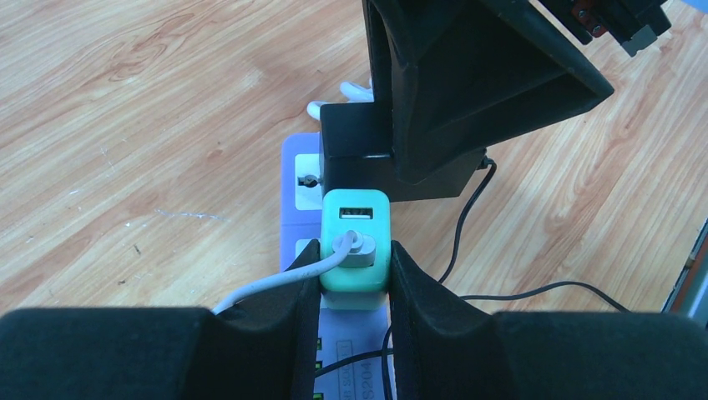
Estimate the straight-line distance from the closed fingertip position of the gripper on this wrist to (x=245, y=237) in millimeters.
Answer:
86

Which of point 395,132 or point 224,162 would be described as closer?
point 395,132

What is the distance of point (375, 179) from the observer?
0.16 meters

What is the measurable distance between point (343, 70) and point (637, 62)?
24.5 centimetres

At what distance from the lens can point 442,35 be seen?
3.53 inches

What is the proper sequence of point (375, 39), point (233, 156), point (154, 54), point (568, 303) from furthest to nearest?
point (154, 54)
point (233, 156)
point (568, 303)
point (375, 39)

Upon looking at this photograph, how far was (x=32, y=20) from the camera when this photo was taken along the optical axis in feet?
0.86

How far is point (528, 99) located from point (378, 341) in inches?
4.30

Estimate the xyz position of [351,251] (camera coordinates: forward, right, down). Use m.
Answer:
(0.115, -0.003, 0.015)

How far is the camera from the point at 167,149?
226 millimetres

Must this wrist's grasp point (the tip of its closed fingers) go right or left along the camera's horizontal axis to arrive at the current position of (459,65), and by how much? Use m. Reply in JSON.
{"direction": "right", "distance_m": 0.029}

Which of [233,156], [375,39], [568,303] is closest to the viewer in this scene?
[375,39]

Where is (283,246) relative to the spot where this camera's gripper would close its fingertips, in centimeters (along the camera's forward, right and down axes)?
(2.4, -3.6, 0.2)

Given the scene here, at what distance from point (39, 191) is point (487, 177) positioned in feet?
0.89

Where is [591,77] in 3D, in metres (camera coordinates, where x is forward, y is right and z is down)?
(0.096, 0.062, -0.034)

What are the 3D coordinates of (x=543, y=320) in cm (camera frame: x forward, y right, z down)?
(3.4, 1.8, 1.1)

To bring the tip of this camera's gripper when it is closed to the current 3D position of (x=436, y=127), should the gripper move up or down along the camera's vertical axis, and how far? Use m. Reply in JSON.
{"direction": "up", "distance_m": 0.044}

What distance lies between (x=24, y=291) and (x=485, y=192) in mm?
263

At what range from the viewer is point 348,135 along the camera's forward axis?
148mm

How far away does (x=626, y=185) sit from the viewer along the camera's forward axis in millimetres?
242

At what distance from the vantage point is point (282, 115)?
24.4 cm

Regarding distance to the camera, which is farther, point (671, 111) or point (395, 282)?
point (671, 111)

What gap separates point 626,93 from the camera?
0.28 m

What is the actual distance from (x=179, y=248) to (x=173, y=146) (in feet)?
0.23

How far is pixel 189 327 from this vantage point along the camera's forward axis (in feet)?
0.12

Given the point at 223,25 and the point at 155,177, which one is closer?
the point at 155,177

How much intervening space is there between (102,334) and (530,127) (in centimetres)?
12.6
